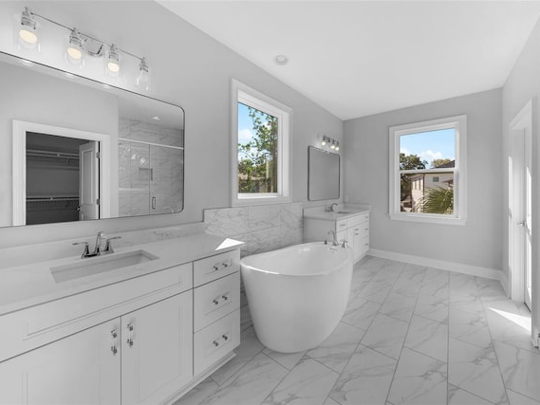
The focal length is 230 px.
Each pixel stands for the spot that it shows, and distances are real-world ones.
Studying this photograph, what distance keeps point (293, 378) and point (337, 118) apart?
4.03m

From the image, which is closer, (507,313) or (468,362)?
(468,362)

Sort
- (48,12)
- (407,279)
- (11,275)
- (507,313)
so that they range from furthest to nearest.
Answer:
(407,279)
(507,313)
(48,12)
(11,275)

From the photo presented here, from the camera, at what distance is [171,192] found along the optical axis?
70.0 inches

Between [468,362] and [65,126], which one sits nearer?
[65,126]

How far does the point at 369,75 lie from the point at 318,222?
6.27 feet

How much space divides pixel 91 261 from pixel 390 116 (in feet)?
14.5

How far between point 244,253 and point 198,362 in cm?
103

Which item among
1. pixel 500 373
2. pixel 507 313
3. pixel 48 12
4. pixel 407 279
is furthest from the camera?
pixel 407 279

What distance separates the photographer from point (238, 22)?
75.8 inches

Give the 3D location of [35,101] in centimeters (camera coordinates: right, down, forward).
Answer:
(-119, -52, 122)

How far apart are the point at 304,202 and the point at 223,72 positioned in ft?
6.21

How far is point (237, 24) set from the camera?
1947 millimetres

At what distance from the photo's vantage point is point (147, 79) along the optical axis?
164cm

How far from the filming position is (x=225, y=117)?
7.15 feet

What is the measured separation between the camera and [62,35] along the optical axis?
52.2 inches

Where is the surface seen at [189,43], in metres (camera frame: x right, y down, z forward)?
(-0.66, -1.32, 1.93)

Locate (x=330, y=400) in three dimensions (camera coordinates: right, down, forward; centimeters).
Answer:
(36, 118, 137)

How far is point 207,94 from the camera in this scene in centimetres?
204

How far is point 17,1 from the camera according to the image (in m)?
1.20

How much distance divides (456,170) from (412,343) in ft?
9.11

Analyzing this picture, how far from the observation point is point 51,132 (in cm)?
126
